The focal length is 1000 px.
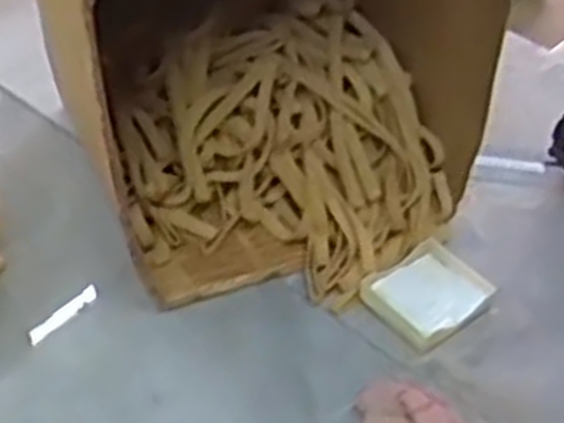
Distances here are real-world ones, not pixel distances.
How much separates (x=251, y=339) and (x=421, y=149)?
207 mm

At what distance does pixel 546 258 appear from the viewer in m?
0.772

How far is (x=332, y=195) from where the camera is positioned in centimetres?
76.8

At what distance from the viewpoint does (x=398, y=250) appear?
77.0 centimetres

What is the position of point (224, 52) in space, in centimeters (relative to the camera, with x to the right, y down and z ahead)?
(-4.6, -12.7, 81.4)

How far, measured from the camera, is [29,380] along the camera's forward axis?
2.272 ft

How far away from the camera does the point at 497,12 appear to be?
0.692 m

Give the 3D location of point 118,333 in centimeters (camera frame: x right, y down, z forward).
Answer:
(-11.9, 8.9, 72.3)

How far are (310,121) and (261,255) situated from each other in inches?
4.38

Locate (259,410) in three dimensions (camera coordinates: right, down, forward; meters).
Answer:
(-0.016, 0.135, 0.668)

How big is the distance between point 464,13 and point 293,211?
194 millimetres

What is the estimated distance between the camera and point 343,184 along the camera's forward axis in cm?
76.9

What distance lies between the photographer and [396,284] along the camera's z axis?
0.736m

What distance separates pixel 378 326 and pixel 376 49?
0.223m

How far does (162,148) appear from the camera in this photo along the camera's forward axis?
0.793 metres

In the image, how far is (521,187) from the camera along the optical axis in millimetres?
835
